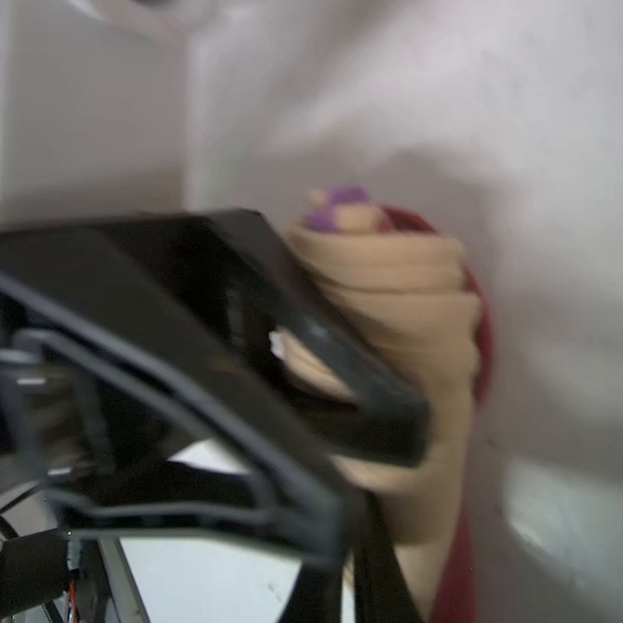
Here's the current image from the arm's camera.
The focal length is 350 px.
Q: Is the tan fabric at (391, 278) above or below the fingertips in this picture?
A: In the picture, the tan fabric at (391, 278) is above the fingertips.
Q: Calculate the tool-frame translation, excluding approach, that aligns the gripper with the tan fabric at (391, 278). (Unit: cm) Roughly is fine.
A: Go 1 cm to the right and 6 cm up.
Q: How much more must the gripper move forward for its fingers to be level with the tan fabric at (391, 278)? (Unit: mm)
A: 16 mm from the fingertips.
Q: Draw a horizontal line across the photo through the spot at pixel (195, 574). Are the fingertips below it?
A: No.
